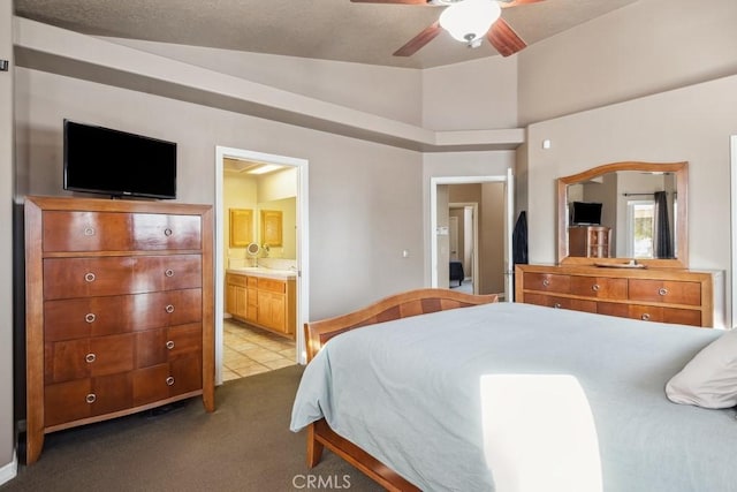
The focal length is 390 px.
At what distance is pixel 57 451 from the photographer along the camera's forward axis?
2.28 metres

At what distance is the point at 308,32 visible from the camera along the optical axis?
3408 mm

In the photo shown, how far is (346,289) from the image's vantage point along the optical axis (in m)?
4.32

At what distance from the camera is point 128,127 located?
2.97 meters

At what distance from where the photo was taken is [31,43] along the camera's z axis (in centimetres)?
234

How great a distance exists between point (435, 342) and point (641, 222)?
298 cm

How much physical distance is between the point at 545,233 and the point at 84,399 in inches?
166

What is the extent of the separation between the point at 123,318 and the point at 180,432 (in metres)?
0.82

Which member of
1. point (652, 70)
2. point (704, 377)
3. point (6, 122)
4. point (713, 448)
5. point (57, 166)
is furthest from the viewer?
point (652, 70)

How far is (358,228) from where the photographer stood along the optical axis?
14.5 ft

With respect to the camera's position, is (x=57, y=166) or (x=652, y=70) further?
(x=652, y=70)

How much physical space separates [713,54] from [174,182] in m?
4.50

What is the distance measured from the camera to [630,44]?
369 centimetres

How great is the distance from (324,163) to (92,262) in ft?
7.74

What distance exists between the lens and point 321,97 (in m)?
4.08

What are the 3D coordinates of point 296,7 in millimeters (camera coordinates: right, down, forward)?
(-556, -1843, 2990)

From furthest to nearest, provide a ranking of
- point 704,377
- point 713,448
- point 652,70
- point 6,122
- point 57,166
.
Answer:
1. point 652,70
2. point 57,166
3. point 6,122
4. point 704,377
5. point 713,448

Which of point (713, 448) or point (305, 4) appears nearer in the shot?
point (713, 448)

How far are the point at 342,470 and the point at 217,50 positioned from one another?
344 centimetres

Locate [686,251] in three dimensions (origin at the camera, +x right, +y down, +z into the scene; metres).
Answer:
(2.69, 0.05, 3.26)

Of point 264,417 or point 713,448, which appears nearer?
point 713,448

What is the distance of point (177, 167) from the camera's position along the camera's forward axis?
10.5ft

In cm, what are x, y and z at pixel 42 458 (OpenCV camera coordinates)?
(-186, 120, 220)
